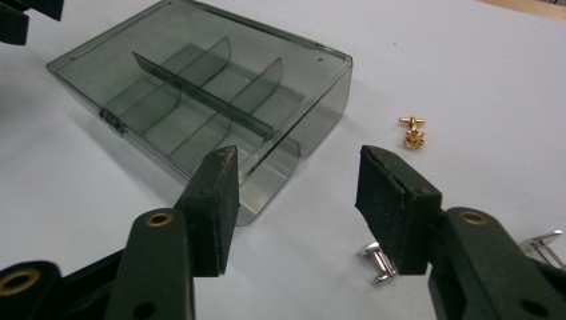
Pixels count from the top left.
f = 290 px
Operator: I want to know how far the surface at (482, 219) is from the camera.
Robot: 68mm
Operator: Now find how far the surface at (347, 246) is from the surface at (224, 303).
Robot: 73mm
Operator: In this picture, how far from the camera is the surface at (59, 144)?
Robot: 234mm
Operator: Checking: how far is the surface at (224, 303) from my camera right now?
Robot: 153mm
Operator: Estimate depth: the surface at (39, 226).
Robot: 194mm
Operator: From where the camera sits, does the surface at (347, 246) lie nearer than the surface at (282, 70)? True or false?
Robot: true
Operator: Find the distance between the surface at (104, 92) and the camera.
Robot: 247mm
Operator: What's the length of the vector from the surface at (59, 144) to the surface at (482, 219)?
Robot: 284mm
